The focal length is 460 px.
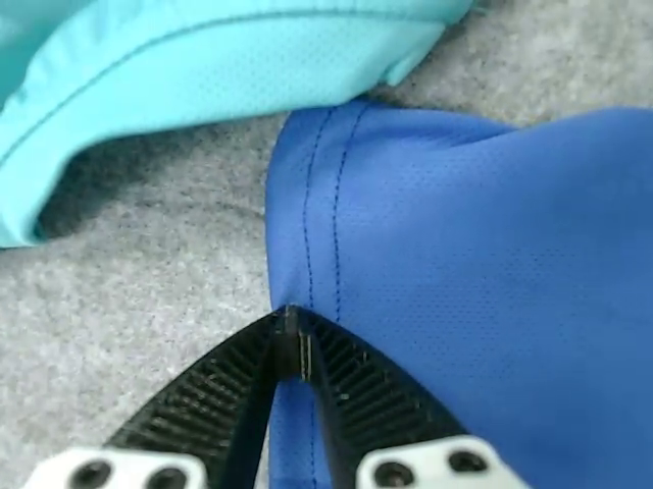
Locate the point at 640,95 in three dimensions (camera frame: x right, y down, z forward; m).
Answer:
(0.078, -0.035, 0.112)

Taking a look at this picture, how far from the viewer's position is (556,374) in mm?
113

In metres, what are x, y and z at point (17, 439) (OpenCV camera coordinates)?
(-0.086, 0.058, 0.134)

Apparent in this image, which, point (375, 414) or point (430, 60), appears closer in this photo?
point (375, 414)

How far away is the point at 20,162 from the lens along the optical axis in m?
0.099

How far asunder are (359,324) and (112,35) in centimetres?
8.4

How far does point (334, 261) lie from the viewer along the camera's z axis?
0.117m

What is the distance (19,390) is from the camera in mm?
133

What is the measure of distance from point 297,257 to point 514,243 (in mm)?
53

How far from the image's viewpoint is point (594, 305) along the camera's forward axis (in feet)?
0.367

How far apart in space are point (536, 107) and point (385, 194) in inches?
1.68

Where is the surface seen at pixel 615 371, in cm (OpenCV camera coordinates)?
(7.2, 3.2, 11.2)

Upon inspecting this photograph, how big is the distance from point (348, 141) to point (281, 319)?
0.155 ft

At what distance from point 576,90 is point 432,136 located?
0.121 feet

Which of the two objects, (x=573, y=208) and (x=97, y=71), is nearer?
(x=97, y=71)

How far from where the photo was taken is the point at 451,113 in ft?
0.373

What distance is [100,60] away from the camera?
0.295 feet

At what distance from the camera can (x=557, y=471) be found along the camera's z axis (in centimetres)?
11.4

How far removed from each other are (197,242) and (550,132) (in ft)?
0.301

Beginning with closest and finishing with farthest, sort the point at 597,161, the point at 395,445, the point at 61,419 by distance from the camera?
1. the point at 395,445
2. the point at 597,161
3. the point at 61,419

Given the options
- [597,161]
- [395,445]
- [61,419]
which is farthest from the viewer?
[61,419]

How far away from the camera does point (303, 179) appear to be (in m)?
0.116

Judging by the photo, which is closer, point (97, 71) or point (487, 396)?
point (97, 71)
